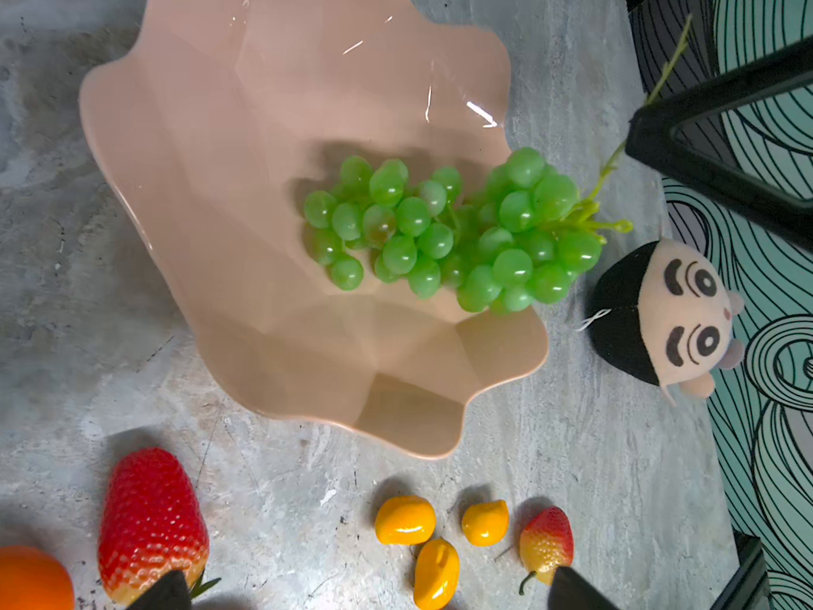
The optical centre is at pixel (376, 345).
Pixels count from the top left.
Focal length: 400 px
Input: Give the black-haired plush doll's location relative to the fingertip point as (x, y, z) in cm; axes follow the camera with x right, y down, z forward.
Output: (23.5, -7.2, 22.3)
